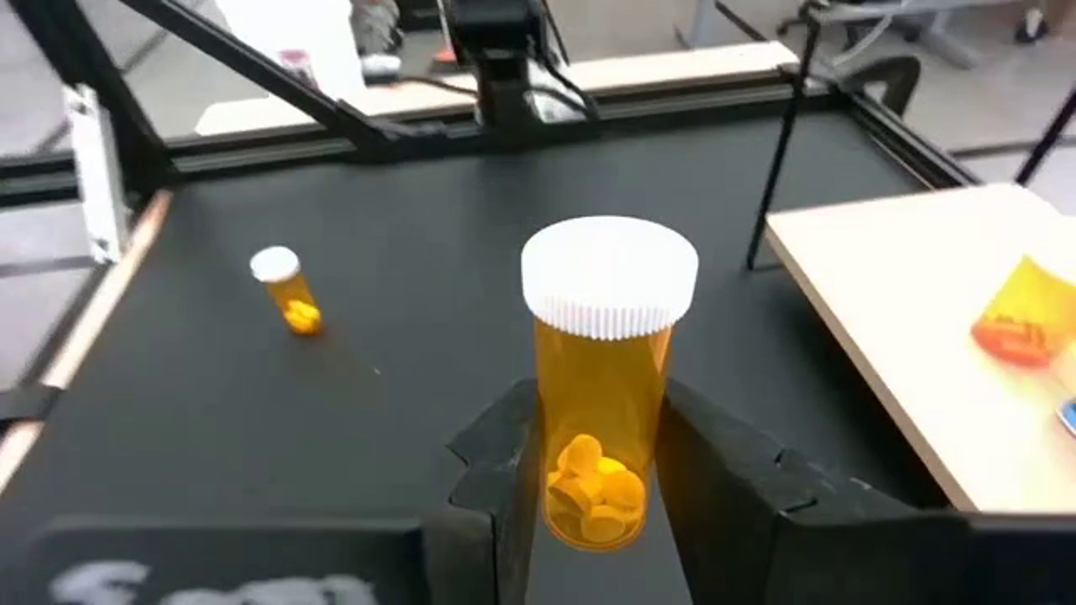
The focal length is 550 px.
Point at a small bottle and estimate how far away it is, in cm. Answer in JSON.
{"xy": [274, 263], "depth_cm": 35.6}
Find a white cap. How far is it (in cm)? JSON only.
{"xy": [611, 266], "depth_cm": 8.9}
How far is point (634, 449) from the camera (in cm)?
9.7
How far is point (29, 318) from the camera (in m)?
0.418
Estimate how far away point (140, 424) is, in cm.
34.5
